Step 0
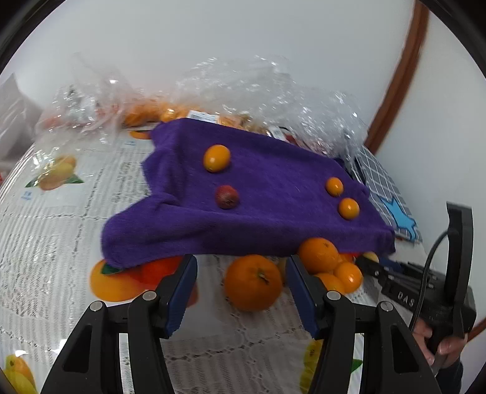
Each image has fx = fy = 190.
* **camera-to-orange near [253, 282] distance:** 11.5 cm
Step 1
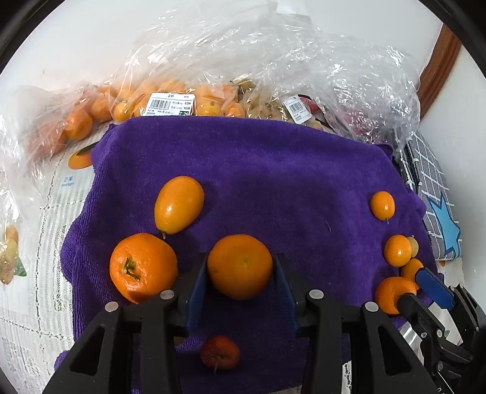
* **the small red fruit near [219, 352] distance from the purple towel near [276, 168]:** 16.6 cm
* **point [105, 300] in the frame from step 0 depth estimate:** 9.1 cm
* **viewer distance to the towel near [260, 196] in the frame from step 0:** 24.1 cm
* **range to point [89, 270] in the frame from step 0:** 10.1 cm
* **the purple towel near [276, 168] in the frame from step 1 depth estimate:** 19.1 cm
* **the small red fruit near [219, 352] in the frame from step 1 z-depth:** 7.8 cm
